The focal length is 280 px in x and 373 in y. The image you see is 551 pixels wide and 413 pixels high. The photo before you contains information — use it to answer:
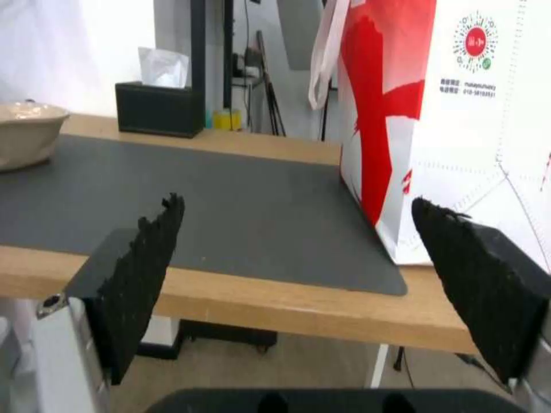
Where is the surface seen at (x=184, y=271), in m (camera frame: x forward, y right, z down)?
(0.303, -0.102, 0.053)

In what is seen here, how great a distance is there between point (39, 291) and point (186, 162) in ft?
1.11

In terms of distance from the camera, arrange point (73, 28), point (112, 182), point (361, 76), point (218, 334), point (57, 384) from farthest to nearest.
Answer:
point (218, 334) → point (73, 28) → point (112, 182) → point (361, 76) → point (57, 384)

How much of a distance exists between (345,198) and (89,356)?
18.33 inches

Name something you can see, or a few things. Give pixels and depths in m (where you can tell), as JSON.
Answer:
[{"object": "bag", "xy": [460, 115], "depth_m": 0.293}, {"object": "mat", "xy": [189, 200]}]

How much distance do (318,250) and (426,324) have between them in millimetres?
135

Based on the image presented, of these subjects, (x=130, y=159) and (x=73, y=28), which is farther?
(x=73, y=28)

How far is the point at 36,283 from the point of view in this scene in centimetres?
28.0

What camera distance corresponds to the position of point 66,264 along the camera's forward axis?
0.972 ft

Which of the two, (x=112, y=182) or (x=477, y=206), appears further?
(x=112, y=182)

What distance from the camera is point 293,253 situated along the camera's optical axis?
0.35 metres

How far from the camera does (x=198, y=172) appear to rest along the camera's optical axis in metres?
0.54

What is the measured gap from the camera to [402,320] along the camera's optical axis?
276 mm

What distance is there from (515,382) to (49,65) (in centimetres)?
117.7

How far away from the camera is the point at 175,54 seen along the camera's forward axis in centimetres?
74.9

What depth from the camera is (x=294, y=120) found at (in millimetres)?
3154

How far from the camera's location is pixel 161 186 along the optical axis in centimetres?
47.4

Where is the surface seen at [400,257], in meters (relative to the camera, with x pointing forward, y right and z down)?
(0.334, 0.146, 0.046)
